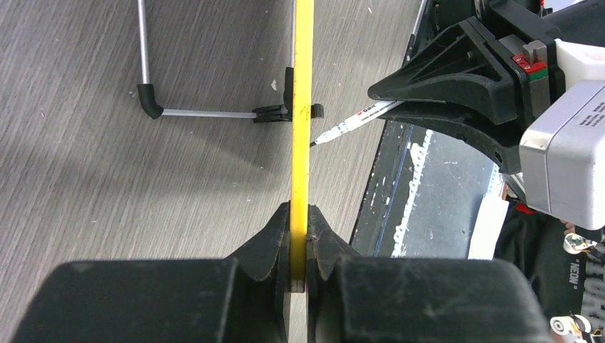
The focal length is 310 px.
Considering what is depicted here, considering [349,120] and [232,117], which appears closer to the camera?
[349,120]

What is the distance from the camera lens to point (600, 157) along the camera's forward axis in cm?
9.8

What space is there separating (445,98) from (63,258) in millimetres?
275

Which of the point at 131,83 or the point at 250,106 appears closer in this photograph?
the point at 131,83

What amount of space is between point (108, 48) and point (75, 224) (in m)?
0.125

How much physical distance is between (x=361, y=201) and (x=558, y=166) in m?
0.325

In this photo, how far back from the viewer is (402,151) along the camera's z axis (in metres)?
0.479

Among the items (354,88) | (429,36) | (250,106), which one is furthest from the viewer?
(429,36)

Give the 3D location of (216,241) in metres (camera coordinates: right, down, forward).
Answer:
(-0.079, 0.063, 0.286)

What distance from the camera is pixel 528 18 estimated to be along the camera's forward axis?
16.1 centimetres

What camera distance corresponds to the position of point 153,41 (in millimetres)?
232

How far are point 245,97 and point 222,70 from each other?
0.102ft

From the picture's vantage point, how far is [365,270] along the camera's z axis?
34mm

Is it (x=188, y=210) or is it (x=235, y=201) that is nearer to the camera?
(x=188, y=210)

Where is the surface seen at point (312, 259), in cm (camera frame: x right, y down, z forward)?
(0.3, 2.3, 8.2)

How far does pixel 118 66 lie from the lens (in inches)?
8.62

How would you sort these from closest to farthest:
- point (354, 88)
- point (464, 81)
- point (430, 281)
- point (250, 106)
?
point (430, 281), point (464, 81), point (250, 106), point (354, 88)

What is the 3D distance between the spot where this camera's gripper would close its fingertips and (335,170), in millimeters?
239

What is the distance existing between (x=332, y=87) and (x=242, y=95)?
0.402 ft

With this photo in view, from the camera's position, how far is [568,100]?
0.391 ft

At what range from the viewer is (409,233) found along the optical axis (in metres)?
0.517

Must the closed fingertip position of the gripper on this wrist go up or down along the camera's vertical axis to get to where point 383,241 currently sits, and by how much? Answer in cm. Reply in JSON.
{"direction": "down", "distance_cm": 8.6}

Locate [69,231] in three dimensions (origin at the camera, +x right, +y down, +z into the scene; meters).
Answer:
(-0.161, 0.040, 0.211)

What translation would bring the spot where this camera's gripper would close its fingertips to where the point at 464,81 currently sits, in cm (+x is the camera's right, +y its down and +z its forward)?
(9.1, -6.8, 1.6)

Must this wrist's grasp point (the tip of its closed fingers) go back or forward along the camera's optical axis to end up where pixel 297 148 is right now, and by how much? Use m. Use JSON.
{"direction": "back", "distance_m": 0.048}

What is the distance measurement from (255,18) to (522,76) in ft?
0.753

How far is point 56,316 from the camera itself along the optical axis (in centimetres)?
3.1
